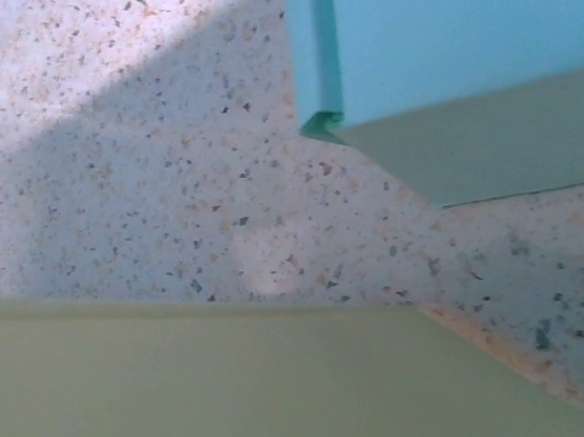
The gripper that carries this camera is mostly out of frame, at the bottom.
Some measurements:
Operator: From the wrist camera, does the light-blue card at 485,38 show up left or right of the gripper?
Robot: Right
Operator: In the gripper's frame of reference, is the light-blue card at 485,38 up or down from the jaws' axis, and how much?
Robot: Up 7.0 cm
